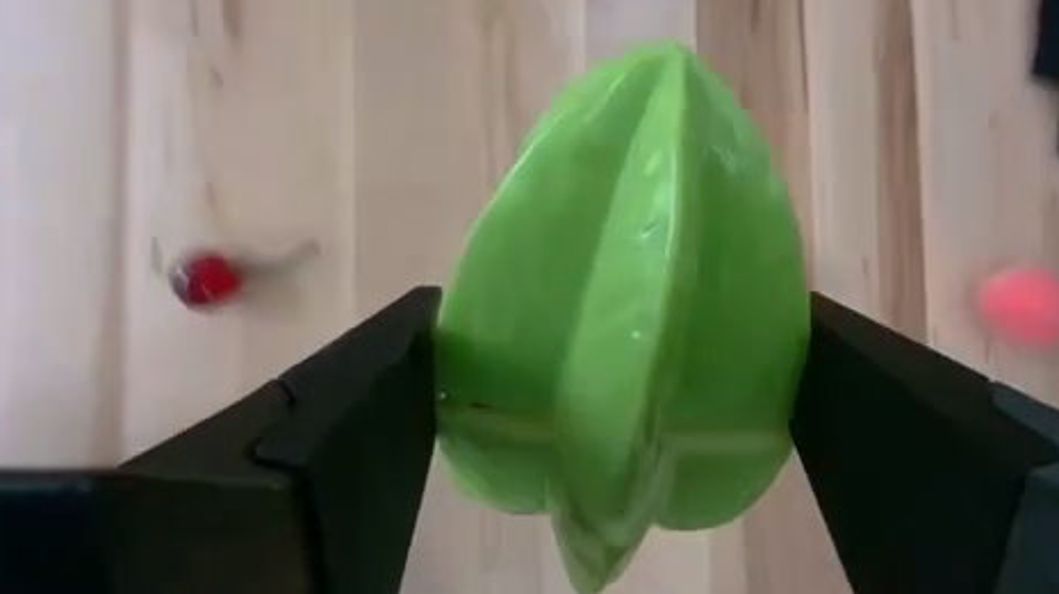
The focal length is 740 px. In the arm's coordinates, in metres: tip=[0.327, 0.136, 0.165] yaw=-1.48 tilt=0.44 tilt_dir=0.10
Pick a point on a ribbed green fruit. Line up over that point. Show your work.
Ribbed green fruit: at (625, 294)
Spot straight below the gripper: (624, 326)
Gap right in the picture ≈ -0.001 m
Gap up in the picture ≈ 0.006 m
Picture right, in the arm's axes = (cos(yaw), sin(yaw)) = (cos(-1.48), sin(-1.48)) = (0.091, -0.996)
Picture up, in the arm's axes = (-sin(yaw), cos(yaw)) = (0.996, 0.091)
Move = gap right * picture right + gap up * picture up = -0.001 * (0.091, -0.996) + 0.006 * (0.996, 0.091) = (0.006, 0.002) m
Goal = tip + move = (0.327, 0.136) + (0.006, 0.002) = (0.333, 0.138) m
Length of the move = sqrt(0.006^2 + 0.002^2) = 0.006 m
Already lined up (within 0.02 m)? 0.006 < 0.02, so yes
